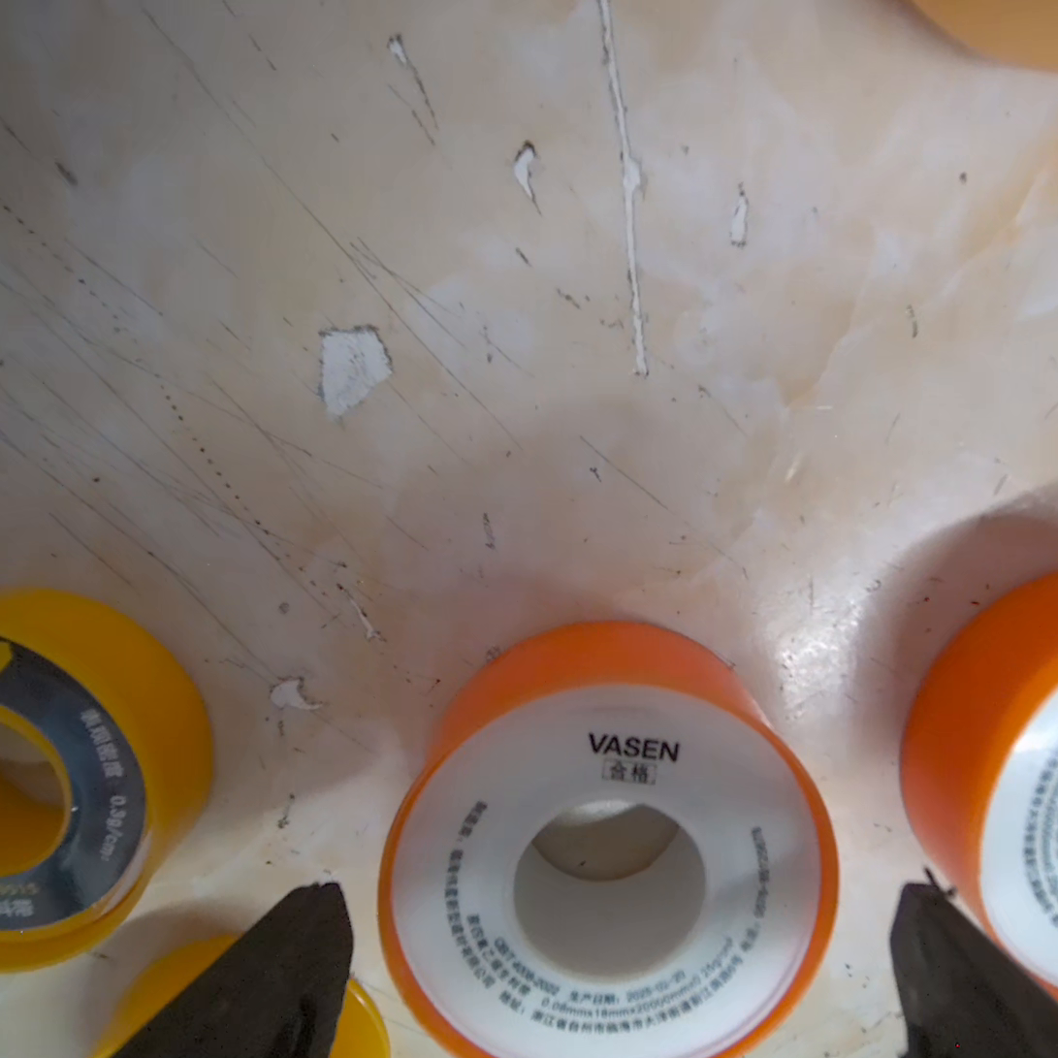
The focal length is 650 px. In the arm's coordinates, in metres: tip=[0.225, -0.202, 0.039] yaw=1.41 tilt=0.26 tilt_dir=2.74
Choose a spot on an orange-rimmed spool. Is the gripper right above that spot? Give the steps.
Orange-rimmed spool: pixel (593, 996)
Going straight down, the gripper lands at: (594, 814)
Offset right in the image: about -0.001 m
Offset up in the image: about -0.017 m
Image right, in the arm's axes = (cos(yaw), sin(yaw)) = (cos(1.41), sin(1.41)) = (0.160, 0.987)
Image up, in the arm's axes = (-sin(yaw), cos(yaw)) = (-0.987, 0.160)
Move = offset right * image right + offset up * image up = -0.001 * (0.160, 0.987) + (-0.017) * (-0.987, 0.160) = (0.017, -0.004) m
Target = tip + move = (0.225, -0.202) + (0.017, -0.004) = (0.242, -0.206) m
Distance to move = sqrt(0.017^2 + (-0.004)^2) = 0.017 m
Lined up (within 0.02 m)? 0.017 < 0.02, so yes
